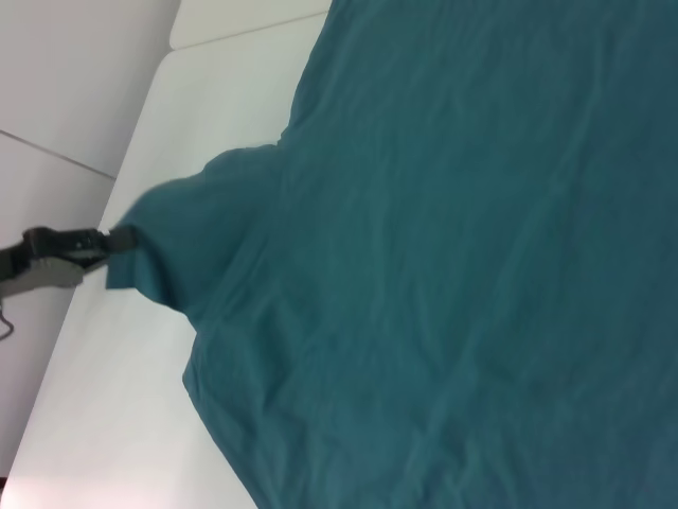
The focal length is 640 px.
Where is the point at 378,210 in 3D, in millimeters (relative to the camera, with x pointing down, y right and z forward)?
(-32, 22, 435)

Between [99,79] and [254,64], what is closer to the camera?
[254,64]

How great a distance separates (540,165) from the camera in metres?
0.354

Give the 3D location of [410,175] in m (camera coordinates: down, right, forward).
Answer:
(-0.054, 0.043, 0.424)

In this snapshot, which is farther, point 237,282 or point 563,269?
point 237,282

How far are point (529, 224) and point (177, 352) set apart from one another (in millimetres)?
347

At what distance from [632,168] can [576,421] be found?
0.411ft

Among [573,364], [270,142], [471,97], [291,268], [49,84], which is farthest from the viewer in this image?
[49,84]

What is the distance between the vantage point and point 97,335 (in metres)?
0.695

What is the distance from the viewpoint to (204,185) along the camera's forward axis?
1.752ft

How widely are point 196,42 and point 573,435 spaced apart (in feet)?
1.957

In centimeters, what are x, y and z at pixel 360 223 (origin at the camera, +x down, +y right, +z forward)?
(-2.3, 1.0, 44.2)

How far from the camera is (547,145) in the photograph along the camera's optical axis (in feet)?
1.165

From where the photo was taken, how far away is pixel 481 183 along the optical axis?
1.247ft

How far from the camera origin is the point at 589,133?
0.339m

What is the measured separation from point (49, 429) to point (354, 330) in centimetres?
46.7

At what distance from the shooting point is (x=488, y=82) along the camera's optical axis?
15.73 inches

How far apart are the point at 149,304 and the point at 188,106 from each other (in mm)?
219

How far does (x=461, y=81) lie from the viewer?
1.366 ft

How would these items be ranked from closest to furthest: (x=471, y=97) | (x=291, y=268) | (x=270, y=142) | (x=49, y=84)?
(x=471, y=97) < (x=291, y=268) < (x=270, y=142) < (x=49, y=84)

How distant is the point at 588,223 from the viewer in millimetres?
324

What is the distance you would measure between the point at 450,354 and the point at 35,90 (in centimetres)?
60.1

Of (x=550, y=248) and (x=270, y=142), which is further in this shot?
(x=270, y=142)
